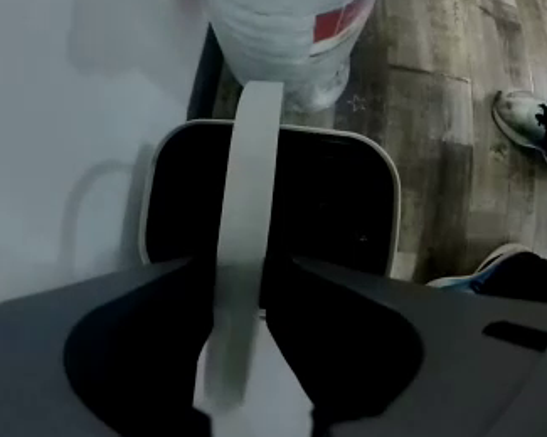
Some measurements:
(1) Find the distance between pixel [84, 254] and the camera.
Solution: Approximately 20.6 cm
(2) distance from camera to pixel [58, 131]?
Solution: Approximately 14.0 cm
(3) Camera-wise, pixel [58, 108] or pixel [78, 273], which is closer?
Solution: Pixel [58, 108]
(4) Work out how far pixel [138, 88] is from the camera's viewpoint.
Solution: Approximately 21.7 cm
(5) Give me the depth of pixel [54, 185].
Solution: Approximately 15.3 cm
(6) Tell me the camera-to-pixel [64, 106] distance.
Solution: Approximately 13.8 cm
